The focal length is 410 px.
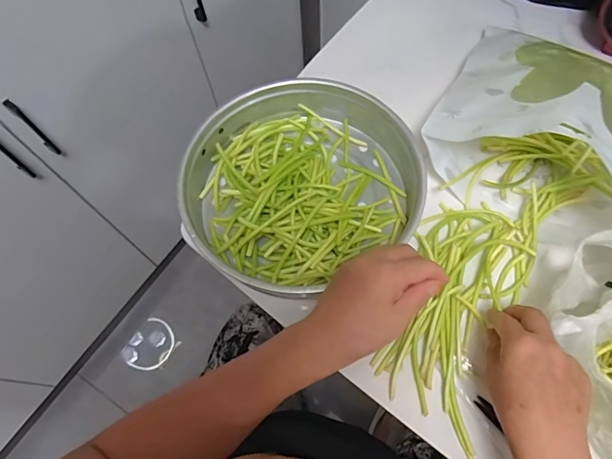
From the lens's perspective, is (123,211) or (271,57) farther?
(271,57)

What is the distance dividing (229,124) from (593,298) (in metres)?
0.44

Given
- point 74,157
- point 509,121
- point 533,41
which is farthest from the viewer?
point 74,157

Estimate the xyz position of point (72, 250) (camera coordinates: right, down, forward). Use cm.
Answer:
(-50.2, 4.5, 92.3)

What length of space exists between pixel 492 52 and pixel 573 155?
0.570 feet

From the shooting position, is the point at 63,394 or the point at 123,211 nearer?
the point at 123,211

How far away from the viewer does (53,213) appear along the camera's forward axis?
823mm

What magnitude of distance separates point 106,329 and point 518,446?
1.11 m

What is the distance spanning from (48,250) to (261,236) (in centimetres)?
61.5

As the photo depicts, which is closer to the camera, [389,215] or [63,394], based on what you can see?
[389,215]

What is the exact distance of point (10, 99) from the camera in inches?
24.42

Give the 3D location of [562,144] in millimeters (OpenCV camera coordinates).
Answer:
(301, -99, 472)

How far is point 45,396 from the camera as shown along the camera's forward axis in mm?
1031

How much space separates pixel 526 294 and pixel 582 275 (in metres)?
0.08

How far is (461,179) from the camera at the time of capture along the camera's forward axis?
0.49 meters

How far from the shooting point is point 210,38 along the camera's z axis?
0.91 m

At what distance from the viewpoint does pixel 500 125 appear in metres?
0.41

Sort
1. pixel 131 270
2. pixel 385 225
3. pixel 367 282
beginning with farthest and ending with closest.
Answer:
pixel 131 270 > pixel 385 225 > pixel 367 282

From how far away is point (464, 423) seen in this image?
0.38 metres

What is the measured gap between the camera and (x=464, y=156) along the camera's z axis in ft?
1.65

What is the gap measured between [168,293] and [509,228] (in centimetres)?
104.0

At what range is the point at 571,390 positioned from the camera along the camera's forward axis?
12.17 inches

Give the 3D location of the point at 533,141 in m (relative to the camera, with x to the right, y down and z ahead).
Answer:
(0.273, -0.105, 0.485)
